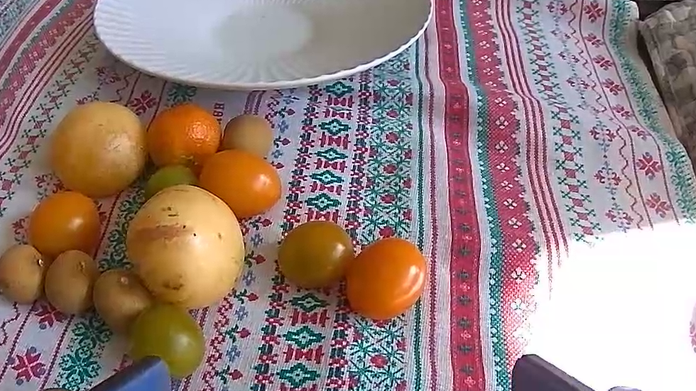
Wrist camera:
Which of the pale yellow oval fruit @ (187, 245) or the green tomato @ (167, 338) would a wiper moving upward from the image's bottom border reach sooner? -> The green tomato.
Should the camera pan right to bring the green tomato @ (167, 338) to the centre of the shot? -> No.
